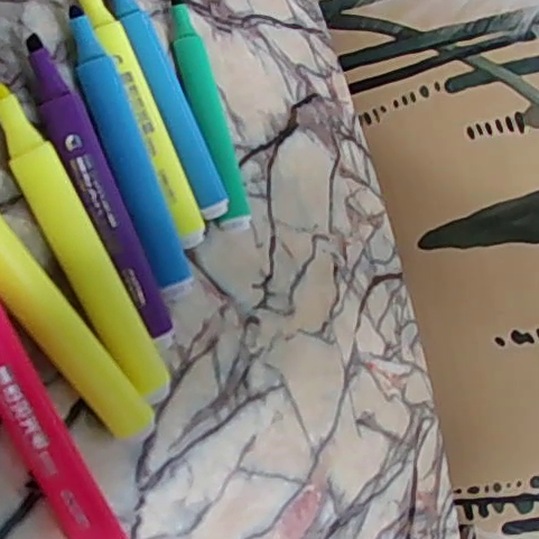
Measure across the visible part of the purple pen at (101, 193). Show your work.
True size ≈ 11.9 cm
Edge pixels: (25, 42), (172, 334)
Apparent size = √((172 - 25)² + (334 - 42)²) = 327 px
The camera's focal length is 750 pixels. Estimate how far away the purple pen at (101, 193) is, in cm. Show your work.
Depth = focal length · true size / apparent size = 750 · 11.9 / 327 = 27.3 cm
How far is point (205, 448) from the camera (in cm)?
30.8
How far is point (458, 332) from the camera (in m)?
0.657
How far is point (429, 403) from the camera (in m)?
0.606
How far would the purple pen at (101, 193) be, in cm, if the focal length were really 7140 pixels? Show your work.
Depth = focal length · true size / apparent size = 7140 · 11.9 / 327 = 259.8 cm
